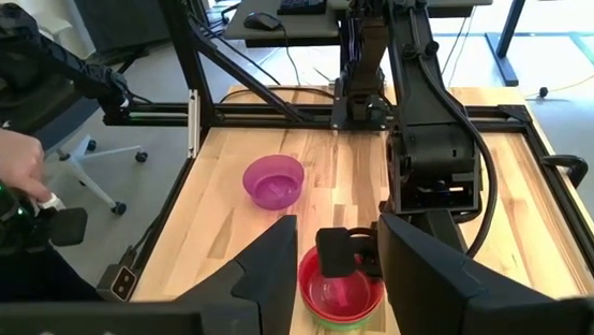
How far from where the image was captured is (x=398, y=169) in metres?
0.340

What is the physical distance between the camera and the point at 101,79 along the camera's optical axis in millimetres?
786

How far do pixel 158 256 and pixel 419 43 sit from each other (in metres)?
0.536

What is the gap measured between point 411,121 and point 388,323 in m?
0.324

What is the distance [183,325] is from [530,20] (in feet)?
13.052

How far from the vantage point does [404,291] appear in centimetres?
8.3

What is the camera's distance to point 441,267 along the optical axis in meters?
0.068

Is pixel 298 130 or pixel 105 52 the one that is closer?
pixel 298 130

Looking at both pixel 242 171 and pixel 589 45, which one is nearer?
pixel 242 171

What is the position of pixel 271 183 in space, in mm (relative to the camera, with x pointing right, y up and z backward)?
(-51, -32, -718)

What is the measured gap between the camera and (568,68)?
2.506 metres

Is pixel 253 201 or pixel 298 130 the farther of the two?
pixel 298 130

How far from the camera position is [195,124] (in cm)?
80.6

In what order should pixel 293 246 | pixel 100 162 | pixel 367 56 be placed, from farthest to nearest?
pixel 100 162 > pixel 367 56 > pixel 293 246

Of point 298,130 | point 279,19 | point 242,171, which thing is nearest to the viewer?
point 242,171

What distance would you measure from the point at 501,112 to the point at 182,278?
2.519 ft

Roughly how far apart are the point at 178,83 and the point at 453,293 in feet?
9.553

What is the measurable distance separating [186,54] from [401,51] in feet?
1.668

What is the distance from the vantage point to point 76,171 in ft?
5.860

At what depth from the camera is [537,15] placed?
316.6 centimetres

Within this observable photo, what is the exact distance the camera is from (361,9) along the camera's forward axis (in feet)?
1.555

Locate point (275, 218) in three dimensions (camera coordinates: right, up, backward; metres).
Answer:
(-0.040, -0.096, -0.654)

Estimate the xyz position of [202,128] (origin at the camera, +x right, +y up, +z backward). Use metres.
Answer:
(-0.230, 0.095, -0.854)
